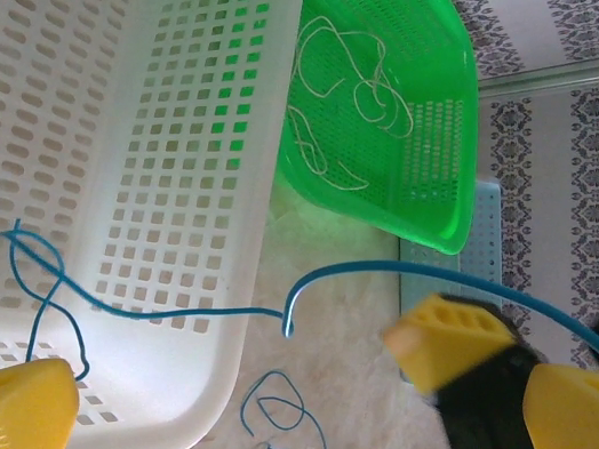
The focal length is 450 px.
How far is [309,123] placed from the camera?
1.414ft

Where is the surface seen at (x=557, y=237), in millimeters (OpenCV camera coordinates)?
(447, 22, 777)

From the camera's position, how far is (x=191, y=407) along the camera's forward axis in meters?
0.197

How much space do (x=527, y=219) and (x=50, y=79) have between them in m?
0.790

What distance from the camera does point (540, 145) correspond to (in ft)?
2.629

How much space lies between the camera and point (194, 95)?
0.254 m

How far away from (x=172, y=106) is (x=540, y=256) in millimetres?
740

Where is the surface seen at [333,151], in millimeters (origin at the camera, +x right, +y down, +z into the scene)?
(35, -76, 466)

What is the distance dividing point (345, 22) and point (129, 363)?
40.4cm

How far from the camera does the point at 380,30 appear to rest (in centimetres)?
50.0

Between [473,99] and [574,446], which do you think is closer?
[574,446]

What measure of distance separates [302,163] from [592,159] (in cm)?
68.8

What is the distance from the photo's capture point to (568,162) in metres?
0.774

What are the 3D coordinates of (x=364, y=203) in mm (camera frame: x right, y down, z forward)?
(48, -15, 336)

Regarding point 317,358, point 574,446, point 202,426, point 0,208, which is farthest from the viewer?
point 317,358

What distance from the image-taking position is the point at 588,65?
73.8 centimetres

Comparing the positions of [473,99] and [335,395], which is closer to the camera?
[335,395]

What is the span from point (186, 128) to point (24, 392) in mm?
192

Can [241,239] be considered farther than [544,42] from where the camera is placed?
No

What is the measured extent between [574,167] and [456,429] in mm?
693

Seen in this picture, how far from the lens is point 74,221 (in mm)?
252

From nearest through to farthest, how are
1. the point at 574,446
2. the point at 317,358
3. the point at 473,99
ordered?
1. the point at 574,446
2. the point at 317,358
3. the point at 473,99

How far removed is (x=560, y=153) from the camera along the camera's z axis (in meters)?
0.782
